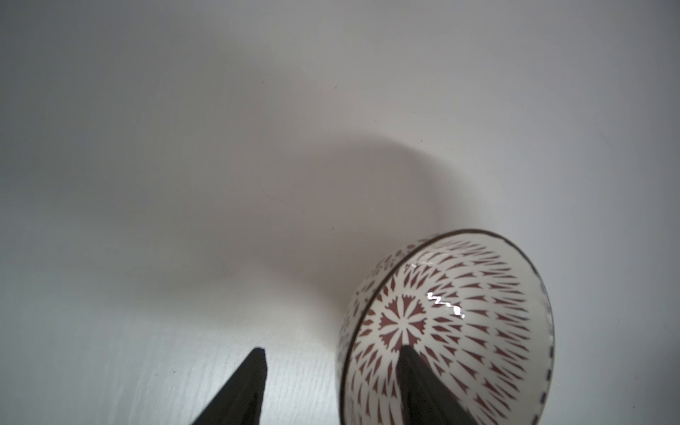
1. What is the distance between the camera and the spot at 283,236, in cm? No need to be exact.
14 centimetres
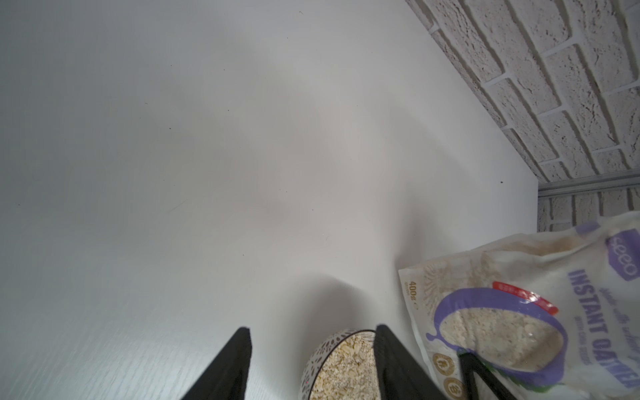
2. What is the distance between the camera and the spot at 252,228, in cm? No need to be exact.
22 centimetres
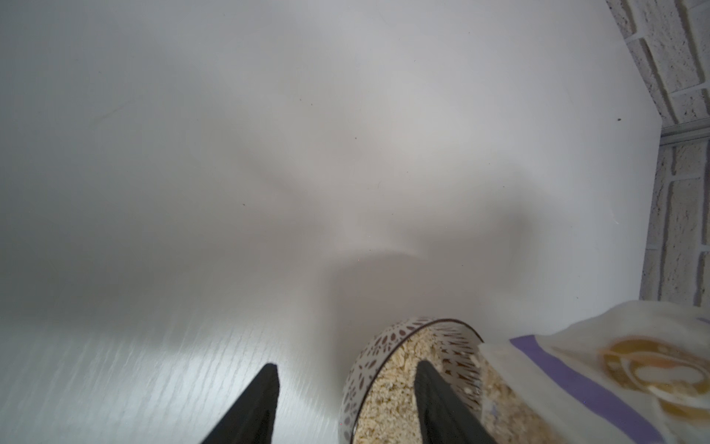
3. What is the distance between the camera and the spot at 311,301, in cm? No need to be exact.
16 centimetres
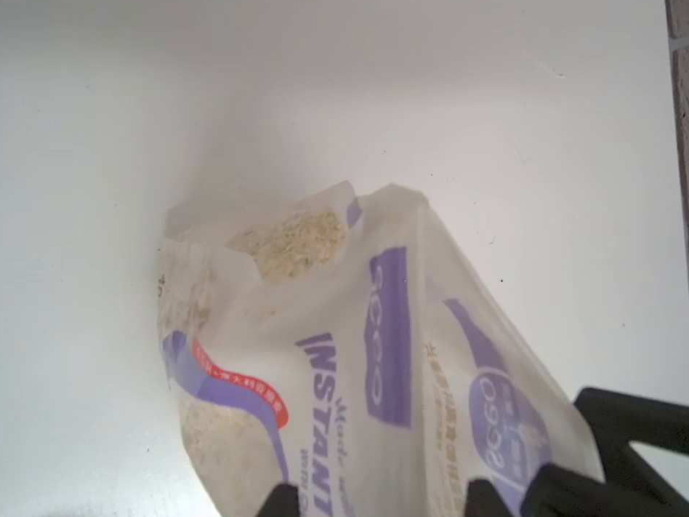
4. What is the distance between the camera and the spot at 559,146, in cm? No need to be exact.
38 centimetres
